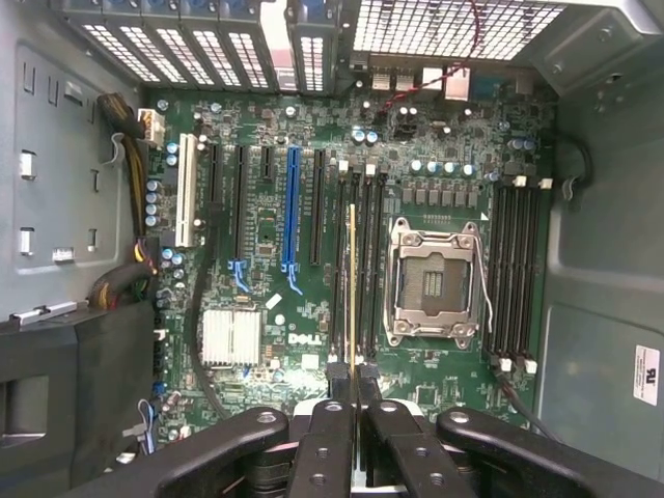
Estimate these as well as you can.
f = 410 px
What is the distance between the computer case at 597,208 and the spot at 111,265, measured point to point (inches)? No need to be exact. Say it as you would aloud.
Answer:
Thirteen inches.
What is the distance between the spot at 297,223 and the spot at 256,393, measured point to point (inches)? No need to be exact. Say it as you would aloud.
Answer:
Six inches.
What is the distance between the spot at 374,237 and the spot at 437,198, measured point to point (inches)? No need to be exact. Say it as you would aloud.
Answer:
Two inches.
